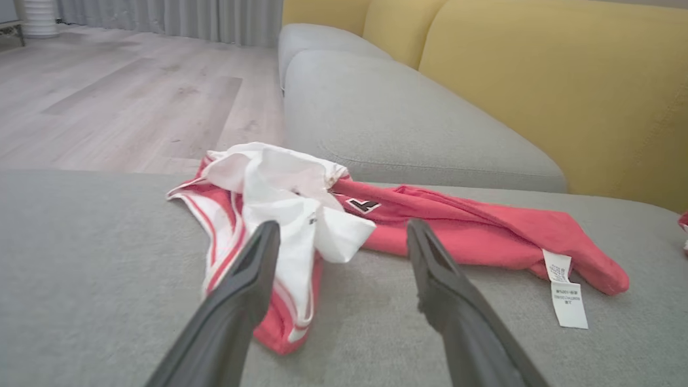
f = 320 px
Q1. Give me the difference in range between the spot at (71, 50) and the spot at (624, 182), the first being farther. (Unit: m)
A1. around 1.482 m

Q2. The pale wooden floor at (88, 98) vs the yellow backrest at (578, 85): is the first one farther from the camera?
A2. yes

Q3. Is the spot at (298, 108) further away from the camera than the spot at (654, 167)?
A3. yes

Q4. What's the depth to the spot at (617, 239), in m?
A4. around 0.363 m

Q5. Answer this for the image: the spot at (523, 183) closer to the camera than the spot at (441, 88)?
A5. yes

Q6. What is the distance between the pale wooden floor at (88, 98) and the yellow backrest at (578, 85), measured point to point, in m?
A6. around 1.879 m

